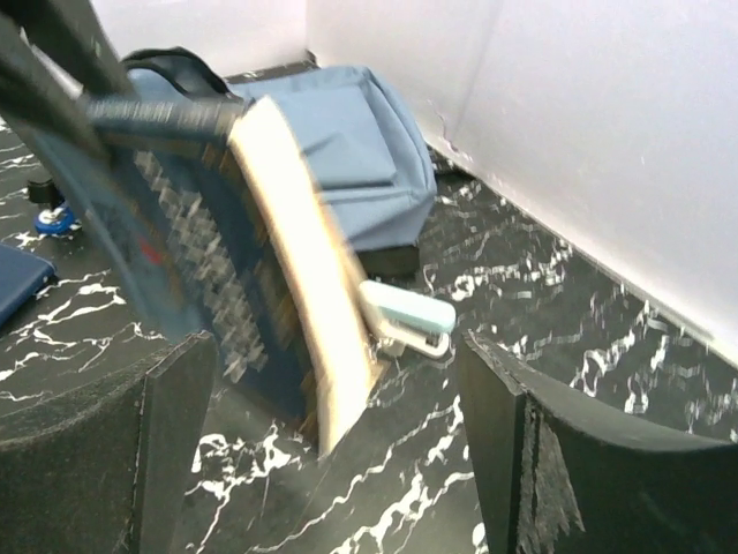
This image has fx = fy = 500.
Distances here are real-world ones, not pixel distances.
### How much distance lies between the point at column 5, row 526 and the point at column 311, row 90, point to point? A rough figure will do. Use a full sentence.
The point at column 5, row 526 and the point at column 311, row 90 sit about 697 millimeters from each other.

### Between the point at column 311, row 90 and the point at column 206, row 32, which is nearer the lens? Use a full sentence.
Measured from the camera, the closer of the point at column 206, row 32 and the point at column 311, row 90 is the point at column 311, row 90.

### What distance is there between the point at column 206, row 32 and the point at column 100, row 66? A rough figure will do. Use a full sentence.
In the real scene, the point at column 206, row 32 and the point at column 100, row 66 are separated by 725 millimeters, point to point.

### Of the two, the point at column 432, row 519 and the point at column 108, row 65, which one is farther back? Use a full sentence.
In terms of distance to the camera, between the point at column 432, row 519 and the point at column 108, row 65 the larger belongs to the point at column 432, row 519.

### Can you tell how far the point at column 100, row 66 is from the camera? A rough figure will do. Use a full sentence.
The point at column 100, row 66 sits 199 millimeters from the camera.

